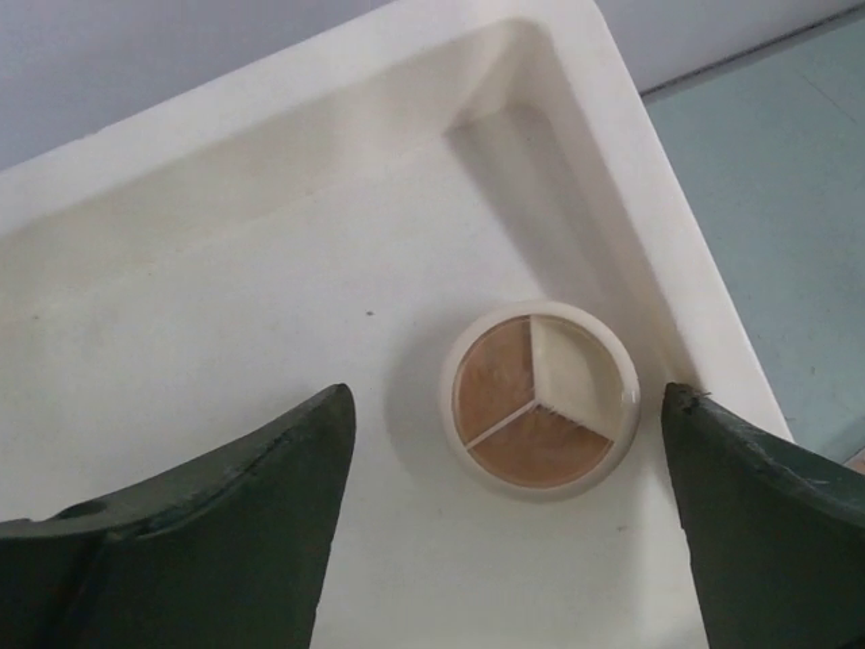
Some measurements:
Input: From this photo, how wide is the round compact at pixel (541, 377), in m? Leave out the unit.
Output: 0.046
